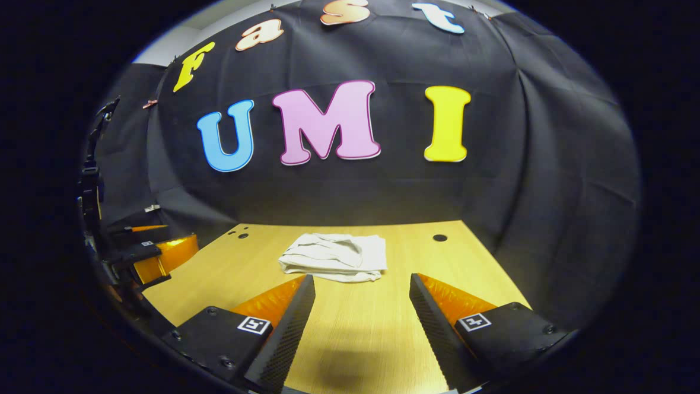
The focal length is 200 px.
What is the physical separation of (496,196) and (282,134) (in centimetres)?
90.6

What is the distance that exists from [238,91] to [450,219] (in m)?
1.078

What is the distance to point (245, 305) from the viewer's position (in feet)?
0.298

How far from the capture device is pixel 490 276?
377mm

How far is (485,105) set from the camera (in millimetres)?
488

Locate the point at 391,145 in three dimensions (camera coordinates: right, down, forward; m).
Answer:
(0.140, -0.199, 0.608)

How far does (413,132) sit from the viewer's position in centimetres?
58.0

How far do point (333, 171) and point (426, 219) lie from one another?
0.439m

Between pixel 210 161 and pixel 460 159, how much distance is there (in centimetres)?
102.4

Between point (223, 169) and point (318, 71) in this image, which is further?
point (223, 169)

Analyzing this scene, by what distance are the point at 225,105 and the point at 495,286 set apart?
1.167 m

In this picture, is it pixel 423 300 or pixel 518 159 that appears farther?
pixel 518 159

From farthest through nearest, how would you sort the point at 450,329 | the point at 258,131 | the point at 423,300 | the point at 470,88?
the point at 258,131, the point at 470,88, the point at 423,300, the point at 450,329

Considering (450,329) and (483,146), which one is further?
(483,146)

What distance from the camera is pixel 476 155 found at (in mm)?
581

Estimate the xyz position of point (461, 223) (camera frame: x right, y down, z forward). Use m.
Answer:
(0.471, 0.132, 0.703)

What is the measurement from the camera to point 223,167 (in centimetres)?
68.2

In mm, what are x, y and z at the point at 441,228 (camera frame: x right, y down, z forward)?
(366, 146, 691)

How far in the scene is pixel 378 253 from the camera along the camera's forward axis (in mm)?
547

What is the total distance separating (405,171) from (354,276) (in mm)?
430

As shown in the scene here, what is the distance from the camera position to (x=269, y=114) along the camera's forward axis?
602mm

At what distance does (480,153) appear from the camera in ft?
1.887

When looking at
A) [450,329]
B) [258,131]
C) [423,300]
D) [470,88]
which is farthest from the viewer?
[258,131]
